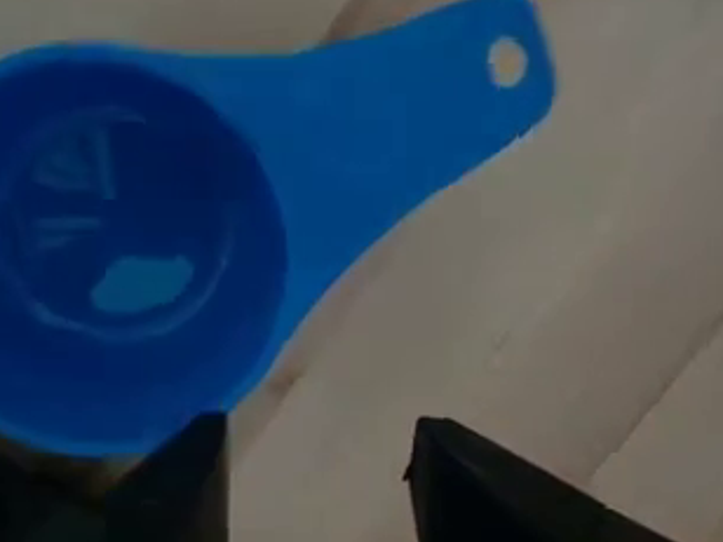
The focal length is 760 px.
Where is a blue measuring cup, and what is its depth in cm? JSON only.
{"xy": [95, 242], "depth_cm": 19.1}
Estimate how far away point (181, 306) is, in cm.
19.7
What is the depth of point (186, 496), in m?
0.08
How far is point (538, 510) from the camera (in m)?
0.07
